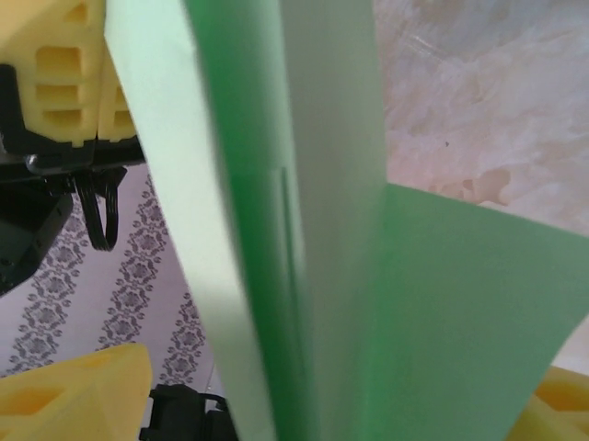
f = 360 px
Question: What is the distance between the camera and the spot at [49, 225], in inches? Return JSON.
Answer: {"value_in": 9.0}

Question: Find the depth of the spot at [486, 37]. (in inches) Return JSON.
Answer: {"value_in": 11.4}

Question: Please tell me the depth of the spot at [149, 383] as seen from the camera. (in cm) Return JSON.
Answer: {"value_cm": 9.4}

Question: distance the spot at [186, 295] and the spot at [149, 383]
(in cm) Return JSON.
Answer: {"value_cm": 66.3}

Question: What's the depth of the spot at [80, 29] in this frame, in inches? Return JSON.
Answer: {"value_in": 2.7}

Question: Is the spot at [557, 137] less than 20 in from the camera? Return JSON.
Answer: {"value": true}

